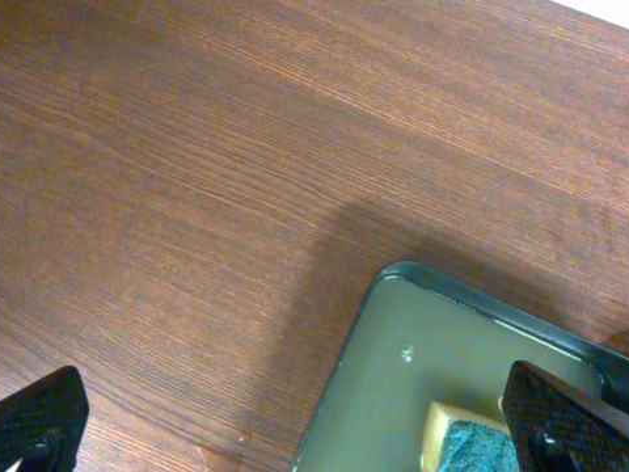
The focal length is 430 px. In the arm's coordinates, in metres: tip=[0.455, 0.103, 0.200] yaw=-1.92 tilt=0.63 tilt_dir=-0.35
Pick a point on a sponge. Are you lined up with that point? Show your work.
Sponge: at (468, 443)
Spot straight below the gripper: (295, 335)
Error right in the picture: about 0.107 m
Error up in the picture: about -0.062 m
Picture right, in the arm's axes = (cos(yaw), sin(yaw)) = (cos(-1.92), sin(-1.92)) = (-0.342, -0.940)
Picture up, in the arm's axes = (-sin(yaw), cos(yaw)) = (0.940, -0.342)
Move = error right * picture right + error up * picture up = 0.107 * (-0.342, -0.940) + (-0.062) * (0.940, -0.342) = (-0.095, -0.079) m
Goal = tip + move = (0.455, 0.103) + (-0.095, -0.079) = (0.360, 0.024) m
Length of the move = sqrt((-0.095)^2 + (-0.079)^2) = 0.124 m
Lined up (within 0.02 m)? 0.124 >= 0.02, so no
